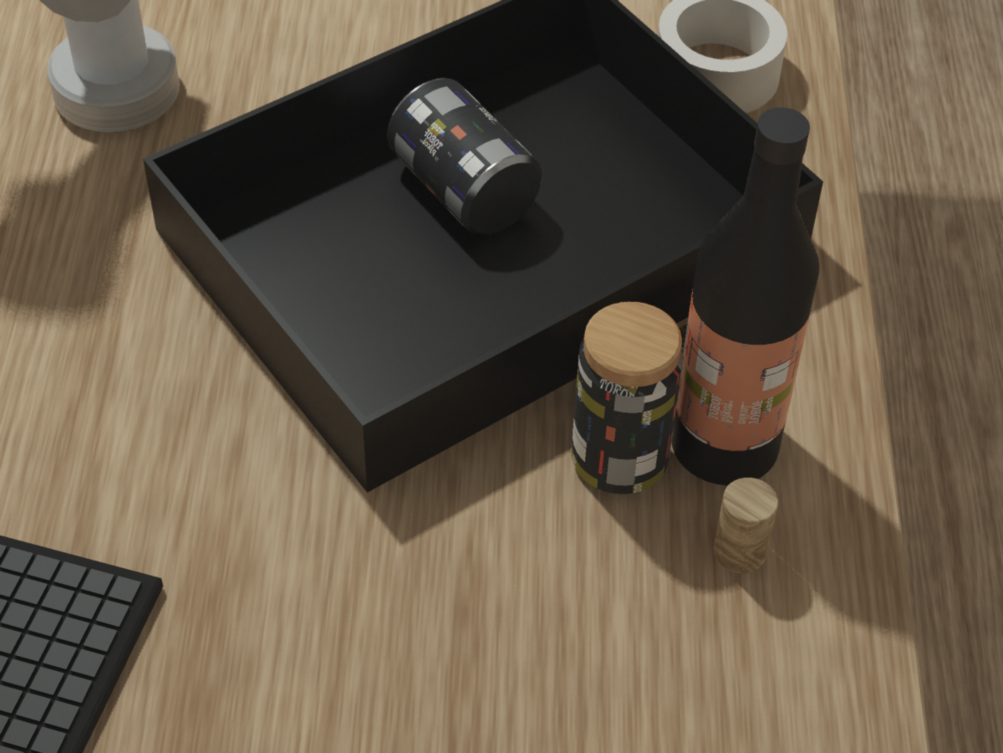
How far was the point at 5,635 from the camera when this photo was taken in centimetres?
116.8

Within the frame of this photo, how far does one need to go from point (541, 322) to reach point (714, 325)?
226 millimetres

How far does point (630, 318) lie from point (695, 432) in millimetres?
103

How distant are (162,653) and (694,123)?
596 mm

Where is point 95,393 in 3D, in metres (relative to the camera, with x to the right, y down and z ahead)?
(-0.288, 0.012, 1.314)

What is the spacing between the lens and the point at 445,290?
137.8cm

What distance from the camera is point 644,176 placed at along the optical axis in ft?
4.784

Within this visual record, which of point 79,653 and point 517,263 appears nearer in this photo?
point 79,653

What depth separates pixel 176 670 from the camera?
1.174 m

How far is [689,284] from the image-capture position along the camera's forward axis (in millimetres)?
1339

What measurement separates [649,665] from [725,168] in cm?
44.7

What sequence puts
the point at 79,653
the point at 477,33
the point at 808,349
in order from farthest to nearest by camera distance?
the point at 477,33, the point at 808,349, the point at 79,653

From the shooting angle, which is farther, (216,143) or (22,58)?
(22,58)

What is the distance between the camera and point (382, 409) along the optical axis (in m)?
1.215

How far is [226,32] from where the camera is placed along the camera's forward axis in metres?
1.563

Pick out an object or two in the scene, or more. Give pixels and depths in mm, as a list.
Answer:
- jar (626, 397): 1179 mm

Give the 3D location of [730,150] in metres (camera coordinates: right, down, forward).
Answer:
(0.178, -0.175, 1.432)

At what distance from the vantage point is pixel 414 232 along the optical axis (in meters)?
1.416
